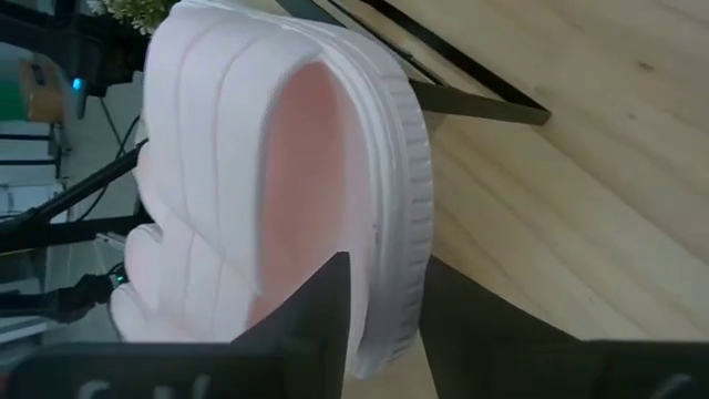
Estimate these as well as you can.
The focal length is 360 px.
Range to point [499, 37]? ~10.7 inches
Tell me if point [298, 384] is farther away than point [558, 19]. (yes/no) no
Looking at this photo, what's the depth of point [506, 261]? ~11.1 inches
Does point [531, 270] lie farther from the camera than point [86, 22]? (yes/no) no
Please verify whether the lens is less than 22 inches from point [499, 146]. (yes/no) yes
